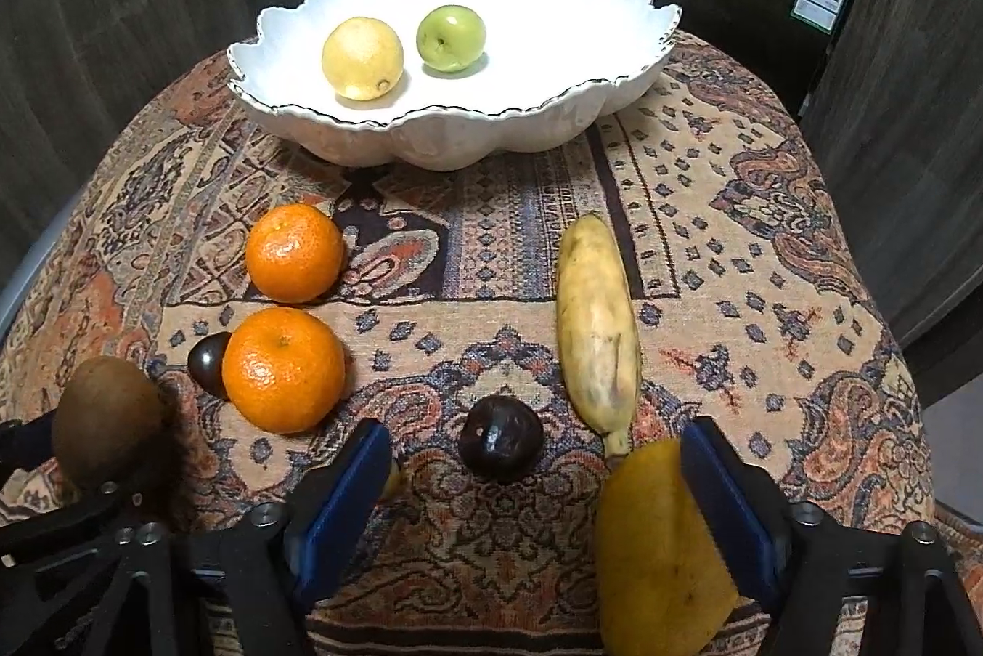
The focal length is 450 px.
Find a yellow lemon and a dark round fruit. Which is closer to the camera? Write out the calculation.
Yellow lemon: at (361, 51), depth ≈ 22.8 cm
Dark round fruit: at (502, 437), depth ≈ 14.0 cm
Compare the depths: 14.0 < 22.8
Closer to the camera: dark round fruit
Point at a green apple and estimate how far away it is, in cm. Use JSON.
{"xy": [449, 38], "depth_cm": 24.9}
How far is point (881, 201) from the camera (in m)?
0.407
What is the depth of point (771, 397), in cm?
16.7
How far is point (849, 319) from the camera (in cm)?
18.9
